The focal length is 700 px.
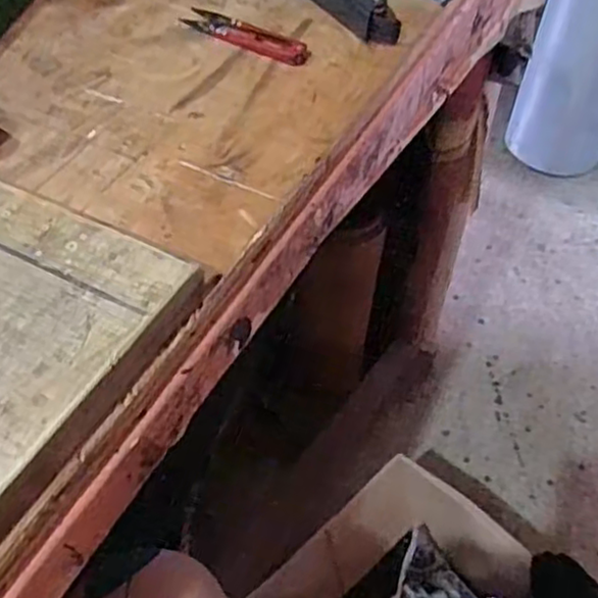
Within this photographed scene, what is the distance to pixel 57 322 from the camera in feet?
0.954

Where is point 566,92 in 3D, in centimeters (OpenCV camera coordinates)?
(59.5, -46.0, 154.7)

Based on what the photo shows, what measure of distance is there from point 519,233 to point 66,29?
120.5 centimetres

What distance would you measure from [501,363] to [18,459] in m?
1.125

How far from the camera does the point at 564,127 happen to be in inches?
62.89

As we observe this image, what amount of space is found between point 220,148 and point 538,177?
4.645 feet

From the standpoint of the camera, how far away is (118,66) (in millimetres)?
455

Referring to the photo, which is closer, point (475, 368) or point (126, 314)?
point (126, 314)

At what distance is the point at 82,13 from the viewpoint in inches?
19.79

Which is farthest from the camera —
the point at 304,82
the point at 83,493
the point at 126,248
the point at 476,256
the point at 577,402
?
the point at 476,256

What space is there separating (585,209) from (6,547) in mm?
1539

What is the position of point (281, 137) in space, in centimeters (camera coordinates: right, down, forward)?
(-1.1, -9.6, 41.0)

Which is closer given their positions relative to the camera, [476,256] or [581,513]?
[581,513]

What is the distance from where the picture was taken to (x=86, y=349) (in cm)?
28.2

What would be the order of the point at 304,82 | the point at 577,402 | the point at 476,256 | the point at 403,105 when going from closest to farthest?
the point at 304,82, the point at 403,105, the point at 577,402, the point at 476,256

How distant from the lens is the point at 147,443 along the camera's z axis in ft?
1.043

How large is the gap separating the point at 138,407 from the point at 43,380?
46 mm

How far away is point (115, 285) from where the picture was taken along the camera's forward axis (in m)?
0.304

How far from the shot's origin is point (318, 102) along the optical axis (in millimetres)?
431

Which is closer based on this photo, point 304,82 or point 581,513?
point 304,82

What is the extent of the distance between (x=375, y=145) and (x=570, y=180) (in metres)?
1.340

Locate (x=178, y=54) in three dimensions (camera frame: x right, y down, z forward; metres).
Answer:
(-0.082, -0.165, 0.467)

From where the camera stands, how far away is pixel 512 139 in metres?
1.647
